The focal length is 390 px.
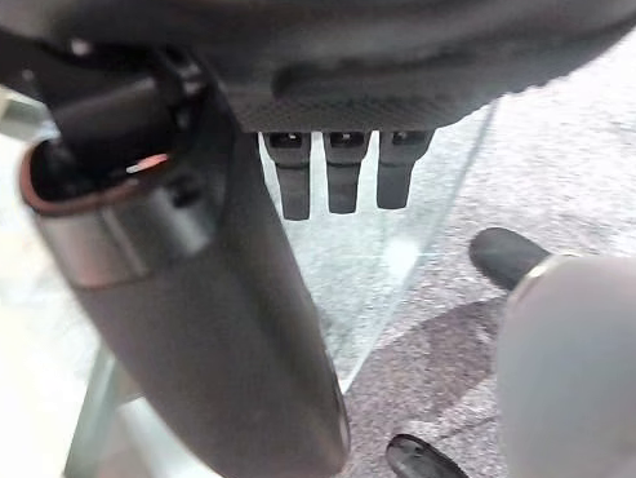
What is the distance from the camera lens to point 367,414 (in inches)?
25.09

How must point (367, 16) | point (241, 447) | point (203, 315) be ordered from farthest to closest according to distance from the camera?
point (241, 447) > point (203, 315) > point (367, 16)

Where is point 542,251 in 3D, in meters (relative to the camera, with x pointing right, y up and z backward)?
(0.300, -0.016, -0.532)

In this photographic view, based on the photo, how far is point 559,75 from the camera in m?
0.06

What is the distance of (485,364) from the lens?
56.3cm

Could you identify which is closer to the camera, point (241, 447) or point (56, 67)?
point (56, 67)

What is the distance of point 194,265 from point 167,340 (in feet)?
0.05

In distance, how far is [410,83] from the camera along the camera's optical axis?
0.06 metres

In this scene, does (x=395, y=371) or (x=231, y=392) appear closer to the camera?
(x=231, y=392)

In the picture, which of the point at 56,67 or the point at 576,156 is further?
the point at 576,156

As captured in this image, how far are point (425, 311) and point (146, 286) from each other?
23.10 inches

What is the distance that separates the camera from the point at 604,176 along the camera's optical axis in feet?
1.71

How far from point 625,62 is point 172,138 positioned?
25.75 inches

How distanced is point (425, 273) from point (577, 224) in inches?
8.29

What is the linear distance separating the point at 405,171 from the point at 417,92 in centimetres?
7.0

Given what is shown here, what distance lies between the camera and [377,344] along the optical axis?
63.7cm

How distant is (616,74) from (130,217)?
0.66 m

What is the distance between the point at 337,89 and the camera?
62 millimetres

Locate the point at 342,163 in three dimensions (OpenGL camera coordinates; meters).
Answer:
(0.008, 0.027, -0.135)

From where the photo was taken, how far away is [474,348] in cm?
56.9

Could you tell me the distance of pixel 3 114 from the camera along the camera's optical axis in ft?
1.49

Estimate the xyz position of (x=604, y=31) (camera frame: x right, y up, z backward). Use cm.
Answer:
(3.9, 2.8, -5.3)

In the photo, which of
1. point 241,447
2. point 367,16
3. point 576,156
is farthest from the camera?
point 576,156
